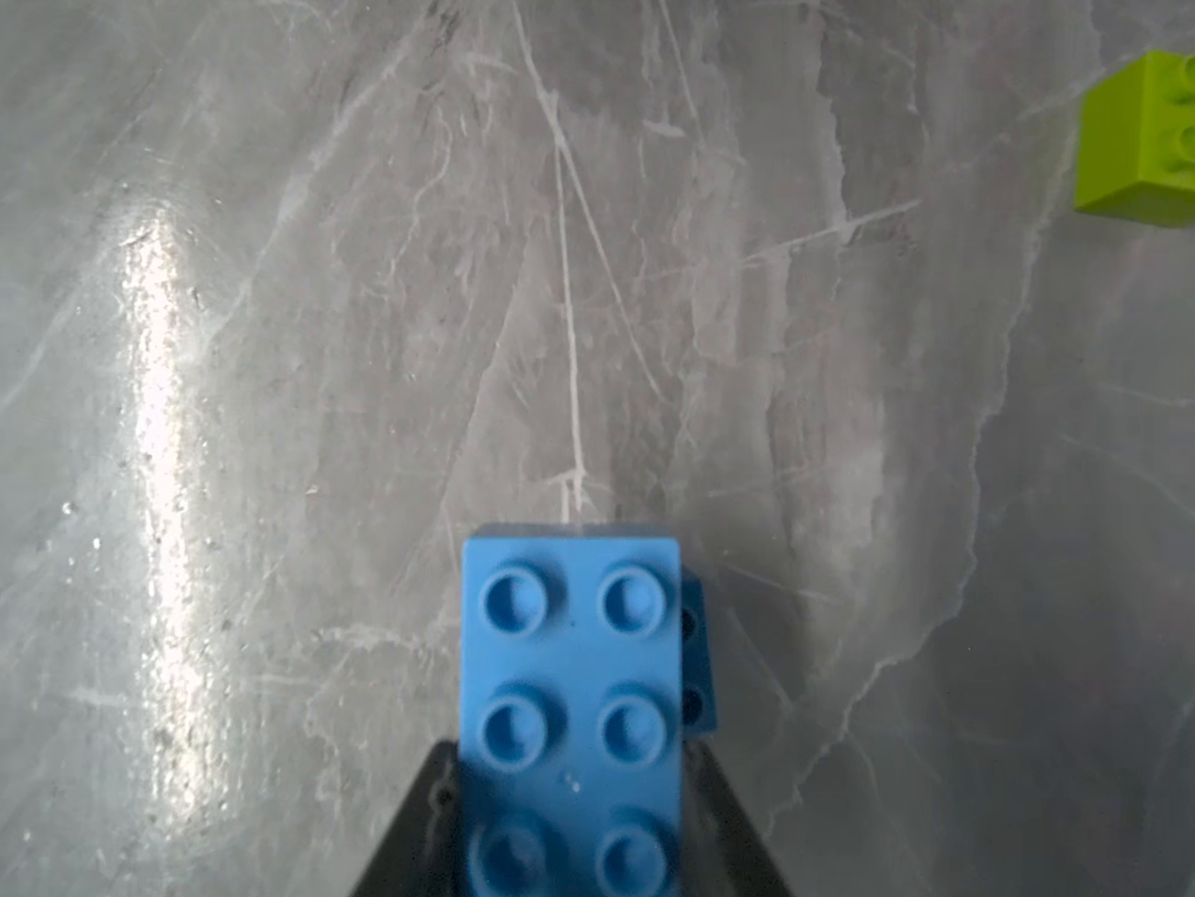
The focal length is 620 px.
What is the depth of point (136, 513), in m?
0.149
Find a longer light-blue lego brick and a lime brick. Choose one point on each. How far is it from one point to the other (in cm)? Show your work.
Longer light-blue lego brick: pixel (568, 600), depth ≈ 8.4 cm
Lime brick: pixel (1175, 148), depth ≈ 15.0 cm
Difference across the image ≈ 17.2 cm
Depth difference = 15.0 - 8.4 = 6.6 cm
Distance = √(difference across the image² + depth difference²) = √(17.2² + 6.6²) = 18.4 cm
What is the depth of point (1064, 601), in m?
0.166
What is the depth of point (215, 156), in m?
0.155
